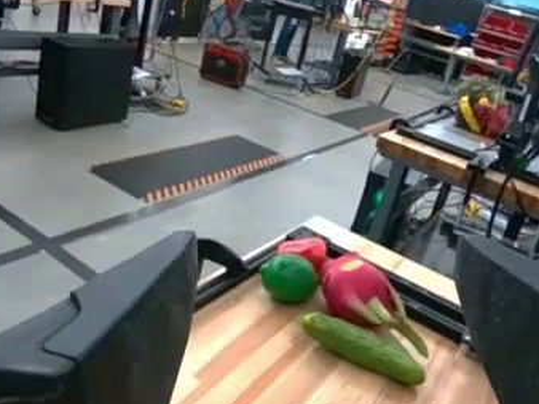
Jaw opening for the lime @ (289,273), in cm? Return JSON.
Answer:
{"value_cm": 7.7}
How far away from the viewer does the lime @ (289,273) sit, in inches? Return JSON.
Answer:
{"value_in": 28.7}
